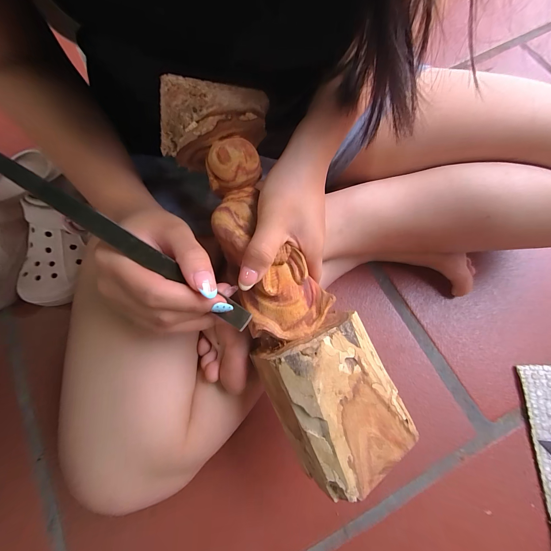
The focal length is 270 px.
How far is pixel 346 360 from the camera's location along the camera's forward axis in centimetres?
19.7

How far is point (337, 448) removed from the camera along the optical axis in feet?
0.605

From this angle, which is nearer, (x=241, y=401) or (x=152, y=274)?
(x=152, y=274)

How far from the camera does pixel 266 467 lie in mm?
350

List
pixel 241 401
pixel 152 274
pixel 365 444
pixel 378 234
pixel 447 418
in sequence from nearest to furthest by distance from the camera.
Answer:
pixel 152 274, pixel 365 444, pixel 241 401, pixel 378 234, pixel 447 418

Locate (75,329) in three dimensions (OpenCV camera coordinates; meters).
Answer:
(-0.191, 0.051, 0.258)

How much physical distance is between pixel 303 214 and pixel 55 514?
460mm

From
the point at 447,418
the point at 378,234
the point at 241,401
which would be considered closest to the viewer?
the point at 241,401

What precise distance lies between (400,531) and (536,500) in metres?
0.171

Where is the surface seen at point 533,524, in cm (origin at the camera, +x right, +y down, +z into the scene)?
(30.6, 29.5, 32.1)

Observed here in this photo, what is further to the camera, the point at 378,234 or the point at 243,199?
the point at 378,234

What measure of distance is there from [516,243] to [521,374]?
20.0cm

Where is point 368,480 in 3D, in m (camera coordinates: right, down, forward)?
(0.066, 0.145, 0.191)

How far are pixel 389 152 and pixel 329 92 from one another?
13.7cm

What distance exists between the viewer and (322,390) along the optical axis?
18.4cm

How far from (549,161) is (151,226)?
0.373m

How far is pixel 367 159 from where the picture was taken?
32.3 cm

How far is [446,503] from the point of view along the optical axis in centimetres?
32.8

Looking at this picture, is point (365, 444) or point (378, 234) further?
point (378, 234)

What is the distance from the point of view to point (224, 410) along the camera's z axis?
0.253m

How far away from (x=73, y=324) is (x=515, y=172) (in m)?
0.454

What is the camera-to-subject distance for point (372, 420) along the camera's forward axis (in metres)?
0.199

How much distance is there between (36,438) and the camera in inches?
13.80
